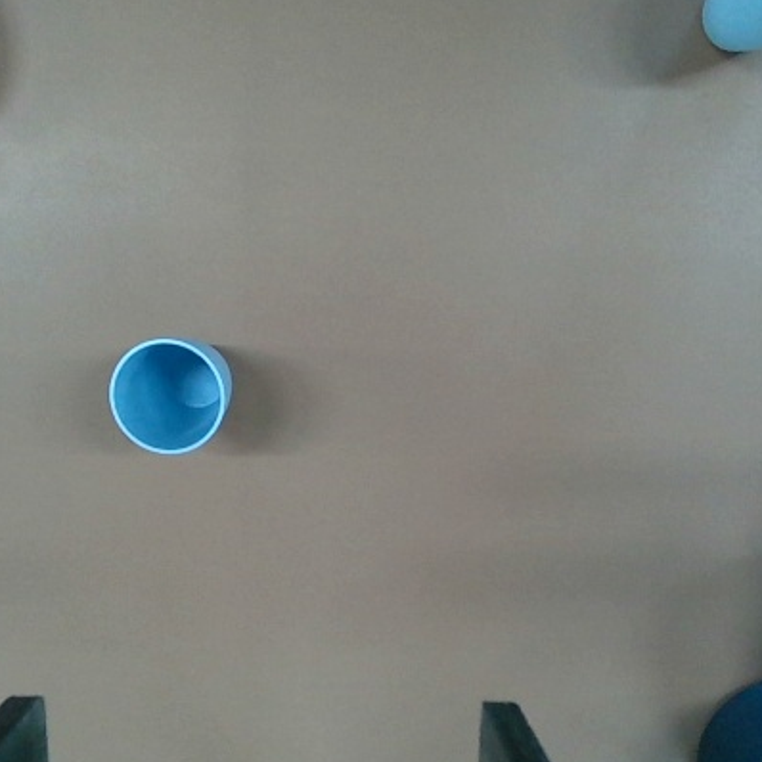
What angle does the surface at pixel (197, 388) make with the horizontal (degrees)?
7

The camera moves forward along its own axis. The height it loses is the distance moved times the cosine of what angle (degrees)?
8

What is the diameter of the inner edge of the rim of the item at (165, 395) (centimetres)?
7.2

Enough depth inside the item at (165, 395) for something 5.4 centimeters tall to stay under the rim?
yes

